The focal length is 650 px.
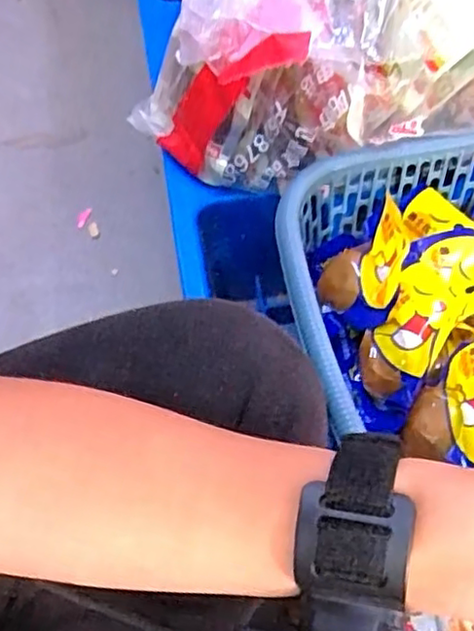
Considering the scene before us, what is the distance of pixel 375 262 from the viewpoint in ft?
1.334

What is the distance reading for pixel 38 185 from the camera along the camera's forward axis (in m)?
0.729

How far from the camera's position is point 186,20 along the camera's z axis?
16.36 inches

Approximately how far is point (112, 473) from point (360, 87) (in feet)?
0.914

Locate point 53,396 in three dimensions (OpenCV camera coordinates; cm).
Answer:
(-7.5, 3.3, 26.4)

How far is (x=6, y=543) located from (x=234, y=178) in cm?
34.2

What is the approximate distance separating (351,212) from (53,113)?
459 millimetres

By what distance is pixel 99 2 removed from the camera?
0.895 meters

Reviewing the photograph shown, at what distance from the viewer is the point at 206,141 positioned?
506mm

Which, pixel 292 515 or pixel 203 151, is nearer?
pixel 292 515

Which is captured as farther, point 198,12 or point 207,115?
point 207,115

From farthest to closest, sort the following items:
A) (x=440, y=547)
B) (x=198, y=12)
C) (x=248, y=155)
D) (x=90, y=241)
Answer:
(x=90, y=241), (x=248, y=155), (x=198, y=12), (x=440, y=547)

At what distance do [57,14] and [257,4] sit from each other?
0.575m

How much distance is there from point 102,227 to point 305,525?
1.727ft

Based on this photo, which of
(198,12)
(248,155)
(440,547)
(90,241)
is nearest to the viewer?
(440,547)

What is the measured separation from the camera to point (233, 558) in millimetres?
219

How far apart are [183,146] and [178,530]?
37.1 centimetres

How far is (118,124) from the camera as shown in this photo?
0.741 m

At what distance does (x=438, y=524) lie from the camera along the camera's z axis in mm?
196

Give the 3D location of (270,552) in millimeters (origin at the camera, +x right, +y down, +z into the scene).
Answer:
(11, 79, 213)

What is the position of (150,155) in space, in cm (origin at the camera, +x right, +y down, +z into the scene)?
(-9.5, -17.4, 72.5)

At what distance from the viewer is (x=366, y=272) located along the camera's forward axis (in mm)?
410

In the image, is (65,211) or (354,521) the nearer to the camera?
(354,521)
